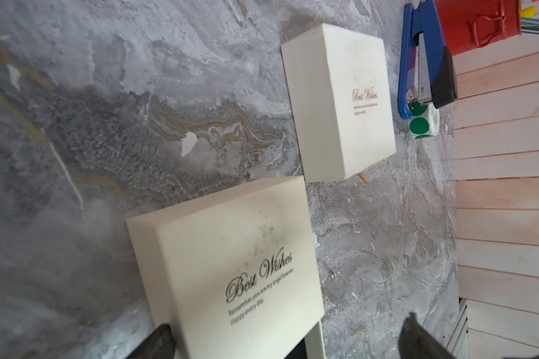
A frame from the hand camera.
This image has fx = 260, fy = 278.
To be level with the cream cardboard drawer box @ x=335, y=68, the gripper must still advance 0.11 m.
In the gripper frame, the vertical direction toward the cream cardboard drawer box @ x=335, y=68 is up.
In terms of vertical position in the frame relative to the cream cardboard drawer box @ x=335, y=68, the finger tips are further down.
